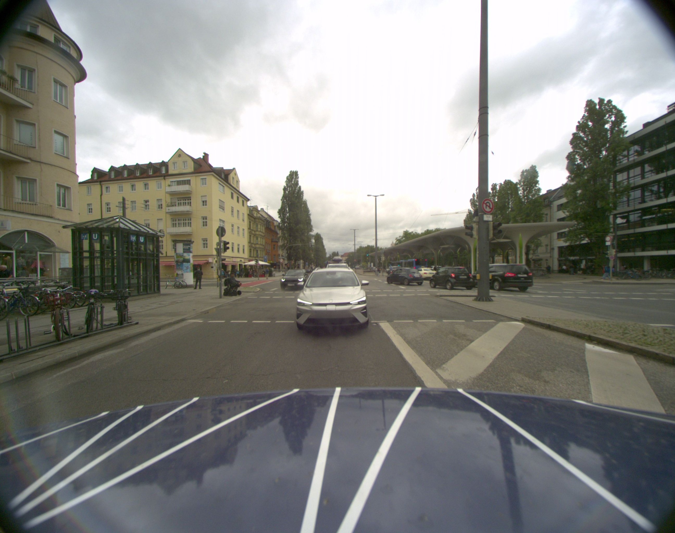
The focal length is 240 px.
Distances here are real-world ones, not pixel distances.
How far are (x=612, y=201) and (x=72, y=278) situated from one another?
58.5 metres

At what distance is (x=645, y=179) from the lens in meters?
34.8

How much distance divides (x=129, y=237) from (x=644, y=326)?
18.9 m

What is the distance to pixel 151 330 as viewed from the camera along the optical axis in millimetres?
6499

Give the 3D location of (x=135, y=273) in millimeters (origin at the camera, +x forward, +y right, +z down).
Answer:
(13141, -11265, 255)

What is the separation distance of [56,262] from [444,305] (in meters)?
25.4

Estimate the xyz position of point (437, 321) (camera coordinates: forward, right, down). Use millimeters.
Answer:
(6872, 2846, 1522)

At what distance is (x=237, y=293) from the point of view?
551 inches

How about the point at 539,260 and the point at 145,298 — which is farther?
the point at 539,260

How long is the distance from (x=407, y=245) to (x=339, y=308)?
53.9m

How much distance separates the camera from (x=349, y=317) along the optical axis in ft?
16.7

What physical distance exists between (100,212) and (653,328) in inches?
2534

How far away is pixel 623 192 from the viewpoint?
35163 mm

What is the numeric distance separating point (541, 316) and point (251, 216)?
5856 centimetres

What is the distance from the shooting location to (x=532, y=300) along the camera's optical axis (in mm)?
10701

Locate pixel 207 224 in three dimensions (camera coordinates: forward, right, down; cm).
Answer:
(4557, -2523, -850)

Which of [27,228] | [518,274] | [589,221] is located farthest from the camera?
[589,221]

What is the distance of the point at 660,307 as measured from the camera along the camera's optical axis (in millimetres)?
9201

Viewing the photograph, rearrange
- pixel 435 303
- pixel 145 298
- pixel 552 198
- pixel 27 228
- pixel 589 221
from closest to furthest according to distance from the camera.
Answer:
1. pixel 435 303
2. pixel 145 298
3. pixel 27 228
4. pixel 589 221
5. pixel 552 198

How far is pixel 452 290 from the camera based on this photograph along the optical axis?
15086 millimetres

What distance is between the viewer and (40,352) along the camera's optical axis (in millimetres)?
4651

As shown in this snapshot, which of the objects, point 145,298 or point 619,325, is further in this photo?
point 145,298

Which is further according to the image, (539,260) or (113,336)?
(539,260)
